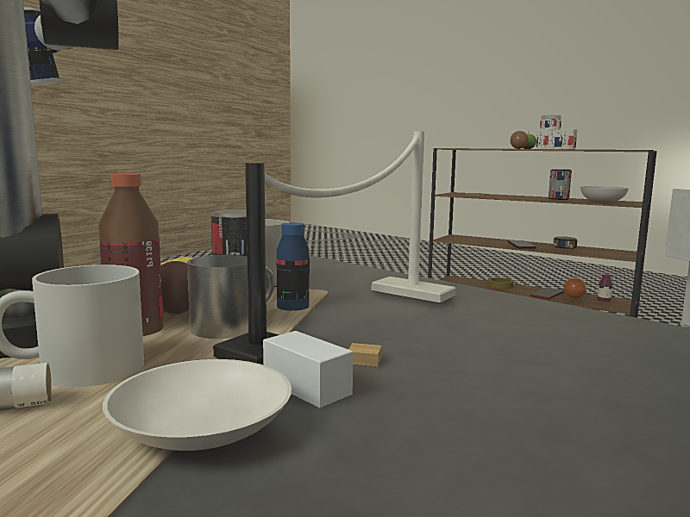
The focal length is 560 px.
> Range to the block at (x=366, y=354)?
~54.9cm
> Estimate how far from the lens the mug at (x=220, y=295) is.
~60.9cm
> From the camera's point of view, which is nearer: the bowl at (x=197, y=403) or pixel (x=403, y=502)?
pixel (x=403, y=502)
